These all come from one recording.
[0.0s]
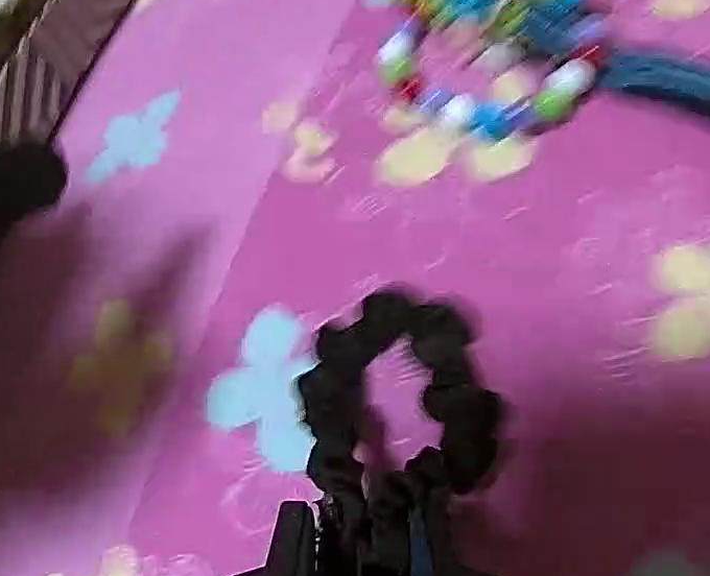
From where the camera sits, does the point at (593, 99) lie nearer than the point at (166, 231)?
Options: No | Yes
Yes
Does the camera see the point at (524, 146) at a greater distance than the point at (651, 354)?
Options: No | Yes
Yes
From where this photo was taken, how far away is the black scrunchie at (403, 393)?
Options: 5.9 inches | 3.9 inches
5.9 inches
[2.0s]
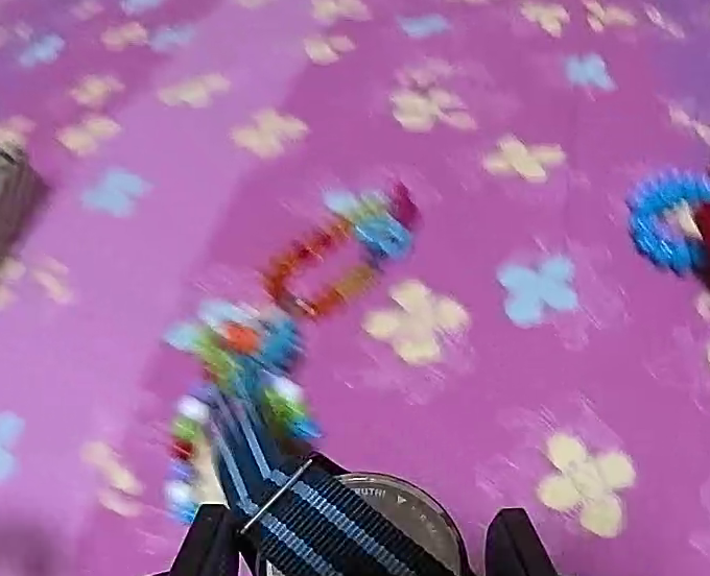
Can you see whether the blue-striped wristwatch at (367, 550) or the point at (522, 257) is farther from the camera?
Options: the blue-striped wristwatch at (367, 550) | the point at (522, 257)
the point at (522, 257)
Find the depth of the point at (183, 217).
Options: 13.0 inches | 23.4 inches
13.0 inches
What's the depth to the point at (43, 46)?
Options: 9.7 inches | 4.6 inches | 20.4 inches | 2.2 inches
20.4 inches
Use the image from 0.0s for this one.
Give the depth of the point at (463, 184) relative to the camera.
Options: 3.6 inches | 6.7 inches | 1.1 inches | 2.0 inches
6.7 inches
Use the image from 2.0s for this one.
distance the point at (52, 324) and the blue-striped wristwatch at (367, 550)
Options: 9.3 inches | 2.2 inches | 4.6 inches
9.3 inches
